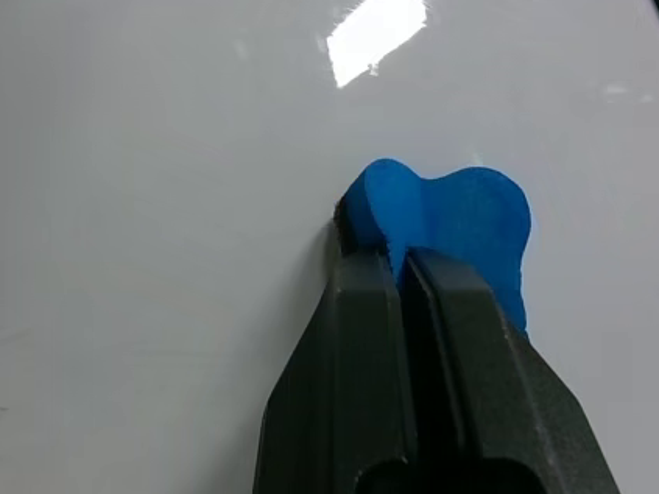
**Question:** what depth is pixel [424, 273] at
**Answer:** 80 millimeters.

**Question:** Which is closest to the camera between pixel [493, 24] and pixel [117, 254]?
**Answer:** Pixel [117, 254].

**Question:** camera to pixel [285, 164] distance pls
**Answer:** 115 millimeters.

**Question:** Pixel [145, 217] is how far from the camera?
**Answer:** 107 millimeters.

